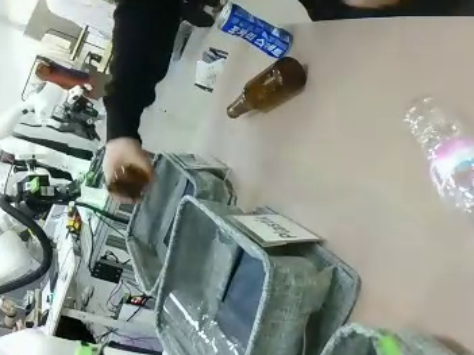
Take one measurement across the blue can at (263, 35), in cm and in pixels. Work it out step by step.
Physical span ≈ 12.1 cm
Endpoints: (226, 17), (289, 49)
Span in pixels = √((289 - 226)² + (49 - 17)²) = 71 px
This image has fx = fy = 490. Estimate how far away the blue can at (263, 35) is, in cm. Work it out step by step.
Distance = focal length × physical span / span in pixels = 490 × 12.1 / 71 = 83.5 cm
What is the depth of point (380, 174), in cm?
52.2
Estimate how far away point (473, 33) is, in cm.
44.2
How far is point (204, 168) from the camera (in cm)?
88.0
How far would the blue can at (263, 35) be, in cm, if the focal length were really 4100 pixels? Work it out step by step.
Distance = focal length × physical span / span in pixels = 4100 × 12.1 / 71 = 698.7 cm
